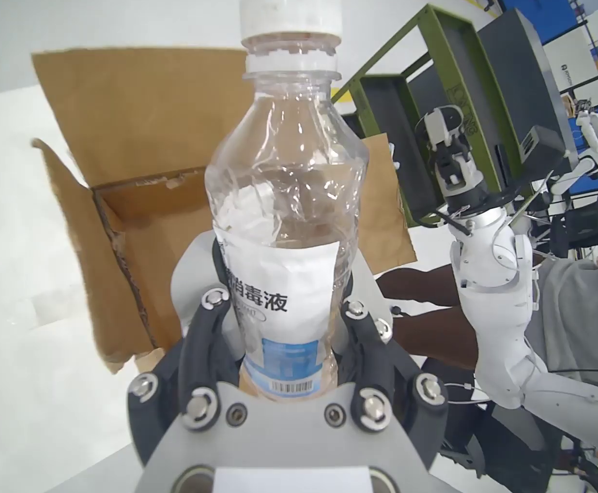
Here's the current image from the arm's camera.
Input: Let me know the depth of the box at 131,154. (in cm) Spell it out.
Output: Twenty-three centimetres
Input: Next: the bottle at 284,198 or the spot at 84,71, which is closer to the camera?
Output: The bottle at 284,198
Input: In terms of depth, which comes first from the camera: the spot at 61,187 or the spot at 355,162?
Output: The spot at 355,162
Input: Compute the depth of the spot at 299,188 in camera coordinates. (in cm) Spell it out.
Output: Seven centimetres
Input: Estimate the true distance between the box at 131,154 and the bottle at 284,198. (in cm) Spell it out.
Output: Twenty-five centimetres
